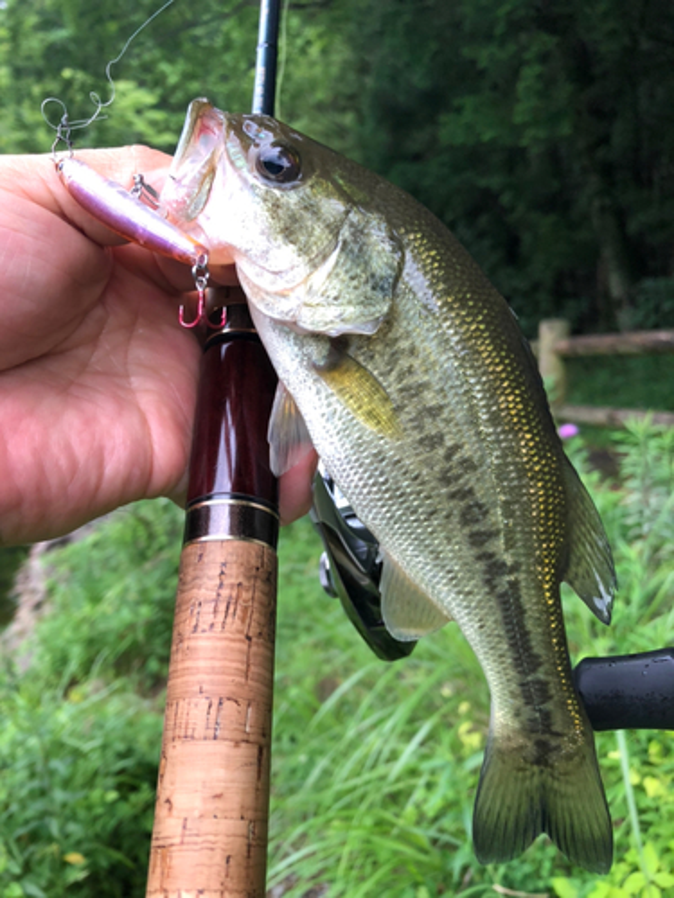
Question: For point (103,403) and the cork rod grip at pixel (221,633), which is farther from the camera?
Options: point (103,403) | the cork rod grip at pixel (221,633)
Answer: point (103,403)

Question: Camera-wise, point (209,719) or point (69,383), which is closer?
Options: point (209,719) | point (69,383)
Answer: point (209,719)

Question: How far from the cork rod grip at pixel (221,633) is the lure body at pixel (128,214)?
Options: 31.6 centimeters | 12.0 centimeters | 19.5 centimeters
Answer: 12.0 centimeters

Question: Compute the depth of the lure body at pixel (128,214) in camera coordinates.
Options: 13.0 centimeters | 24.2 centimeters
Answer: 24.2 centimeters

